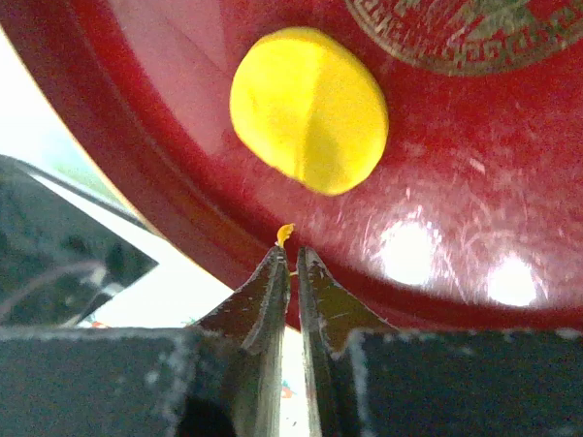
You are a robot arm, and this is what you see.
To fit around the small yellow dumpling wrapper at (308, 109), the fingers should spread five centimetres.
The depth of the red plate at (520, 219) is thirteen centimetres.
